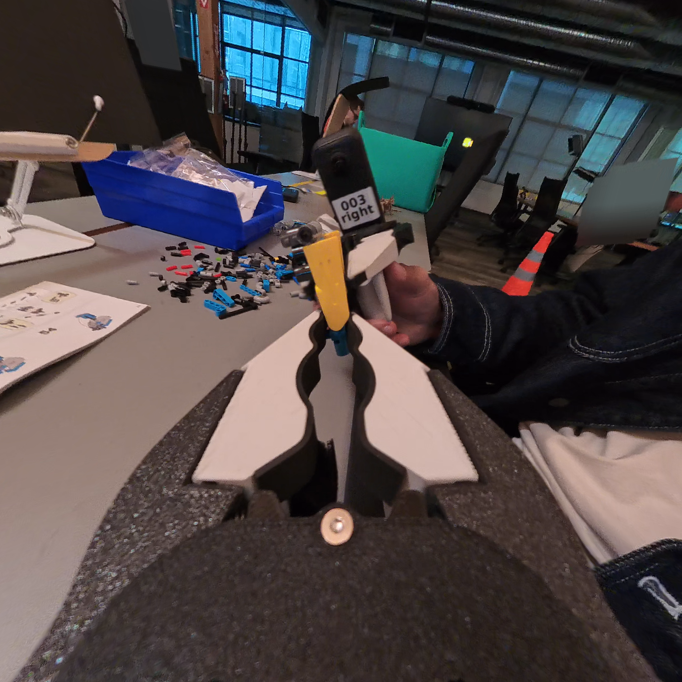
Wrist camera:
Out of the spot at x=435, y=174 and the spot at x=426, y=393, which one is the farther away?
the spot at x=435, y=174
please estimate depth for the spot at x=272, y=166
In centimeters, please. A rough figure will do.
approximately 170 cm
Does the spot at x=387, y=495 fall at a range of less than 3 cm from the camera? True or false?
false
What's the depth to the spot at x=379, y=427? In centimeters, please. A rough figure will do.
approximately 8 cm
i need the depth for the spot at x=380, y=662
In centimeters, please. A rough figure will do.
approximately 4 cm
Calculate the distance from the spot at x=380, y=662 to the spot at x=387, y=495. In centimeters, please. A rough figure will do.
approximately 4 cm
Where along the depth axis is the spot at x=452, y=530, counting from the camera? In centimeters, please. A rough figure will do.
approximately 5 cm
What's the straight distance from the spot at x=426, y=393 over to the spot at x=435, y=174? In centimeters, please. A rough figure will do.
approximately 143 cm
